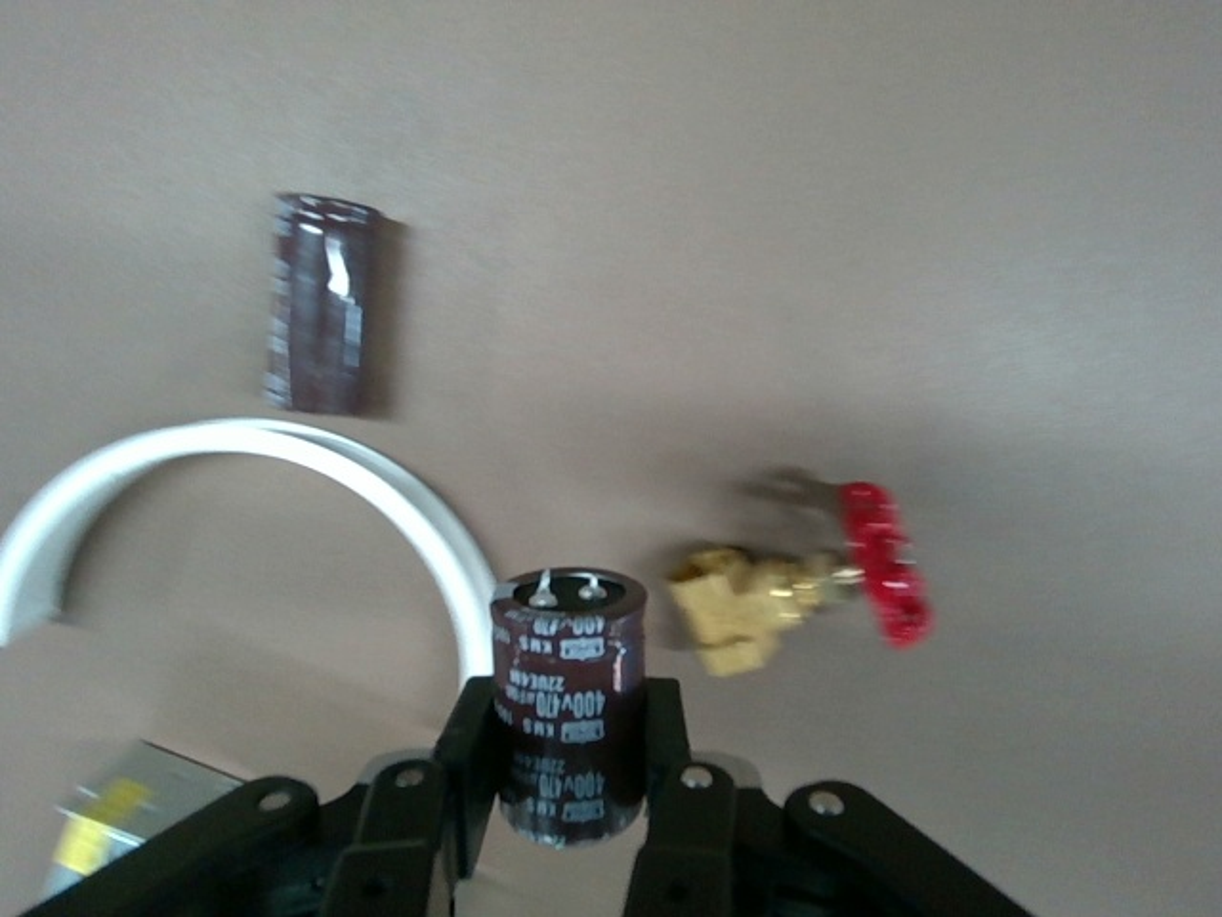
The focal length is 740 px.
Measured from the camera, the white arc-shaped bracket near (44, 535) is 22.7 cm away.
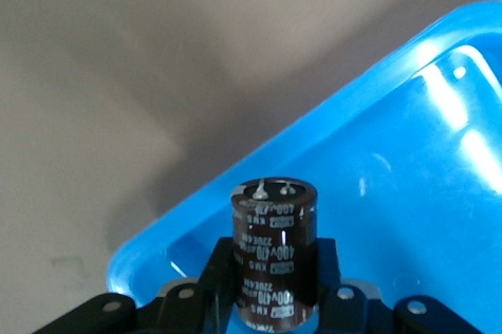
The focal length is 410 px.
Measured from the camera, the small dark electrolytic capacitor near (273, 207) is 12.6 cm away.
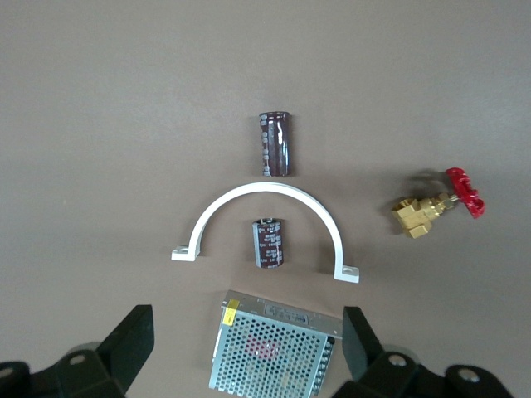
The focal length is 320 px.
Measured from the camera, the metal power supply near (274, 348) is 33.9 cm away.
